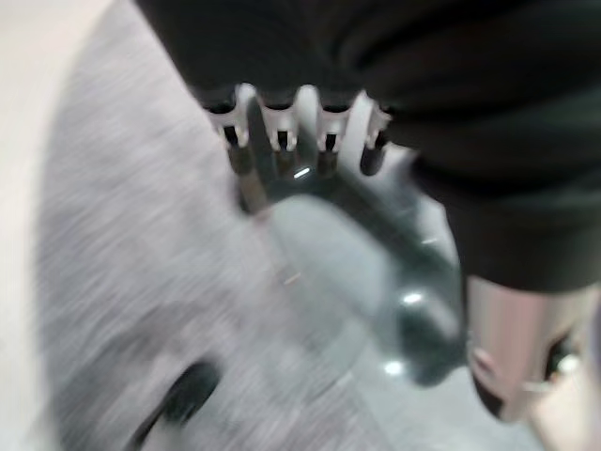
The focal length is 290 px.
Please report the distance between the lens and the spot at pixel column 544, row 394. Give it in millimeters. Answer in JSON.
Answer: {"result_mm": 62}
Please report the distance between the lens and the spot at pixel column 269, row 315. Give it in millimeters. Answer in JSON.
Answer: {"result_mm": 669}
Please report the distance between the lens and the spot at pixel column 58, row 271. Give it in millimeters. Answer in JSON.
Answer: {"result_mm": 539}
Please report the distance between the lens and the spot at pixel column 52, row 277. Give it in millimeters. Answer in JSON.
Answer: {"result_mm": 532}
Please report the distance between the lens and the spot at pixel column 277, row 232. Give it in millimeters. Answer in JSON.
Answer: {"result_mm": 732}
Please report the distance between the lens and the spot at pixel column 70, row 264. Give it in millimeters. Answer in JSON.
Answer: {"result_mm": 549}
